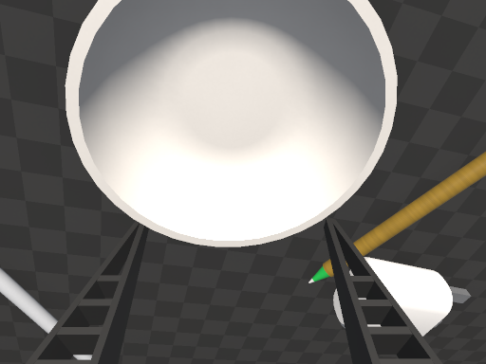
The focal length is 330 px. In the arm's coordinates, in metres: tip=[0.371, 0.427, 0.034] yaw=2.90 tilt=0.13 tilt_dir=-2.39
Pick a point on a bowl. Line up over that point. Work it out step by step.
Bowl: pixel (231, 112)
Spot straight below the gripper: (235, 206)
Error right in the image ≈ -0.003 m
Error up in the image ≈ 0.044 m
Image right, in the arm's axes = (cos(yaw), sin(yaw)) = (cos(2.90), sin(2.90)) = (-0.971, 0.239)
Image up, in the arm's axes = (-sin(yaw), cos(yaw)) = (-0.239, -0.971)
Move = error right · image right + error up · image up = -0.003 · (-0.971, 0.239) + 0.044 · (-0.239, -0.971) = (-0.008, -0.043) m
Target = tip + move = (0.371, 0.427) + (-0.008, -0.043) = (0.363, 0.384) m
Distance to move = √((-0.008)² + (-0.043)²) = 0.044 m
Already lined up (within 0.02 m)? 0.044 ≥ 0.02, so no
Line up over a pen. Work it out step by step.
Pen: pixel (415, 210)
Spot straight below the gripper: (235, 206)
Error right in the image ≈ 0.075 m
Error up in the image ≈ -0.001 m
Image right, in the arm's axes = (cos(yaw), sin(yaw)) = (cos(2.90), sin(2.90)) = (-0.971, 0.239)
Image up, in the arm's axes = (-sin(yaw), cos(yaw)) = (-0.239, -0.971)
Move = error right · image right + error up · image up = 0.075 · (-0.971, 0.239) + (-0.001) · (-0.239, -0.971) = (-0.073, 0.019) m
Target = tip + move = (0.371, 0.427) + (-0.073, 0.019) = (0.298, 0.446) m
Distance to move = √((-0.073)² + 0.019²) = 0.075 m
Already lined up (within 0.02 m)? 0.075 ≥ 0.02, so no
